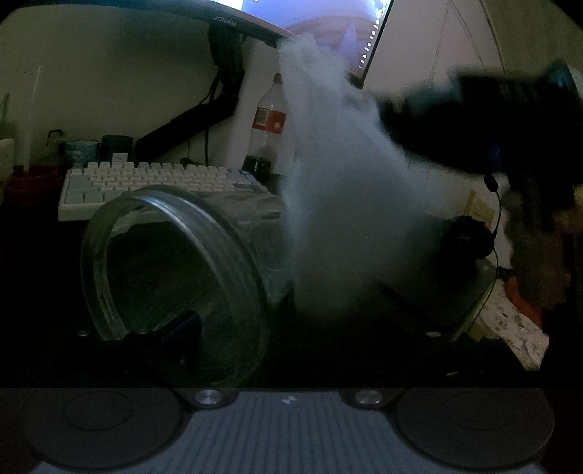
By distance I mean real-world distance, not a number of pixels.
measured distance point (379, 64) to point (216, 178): 70 cm
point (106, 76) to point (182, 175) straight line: 30 cm
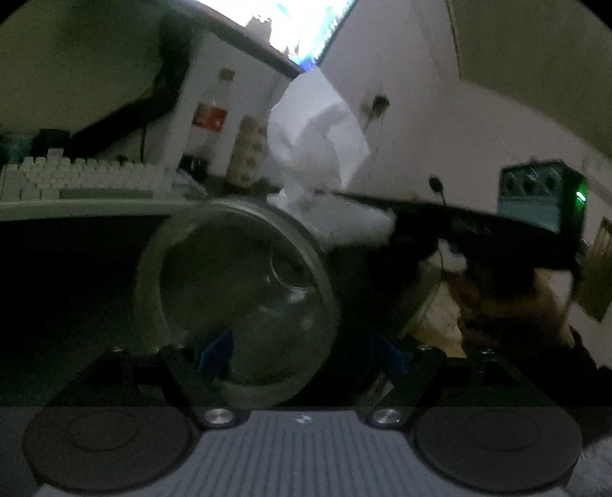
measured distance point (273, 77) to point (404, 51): 90 cm
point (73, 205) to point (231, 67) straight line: 54 cm
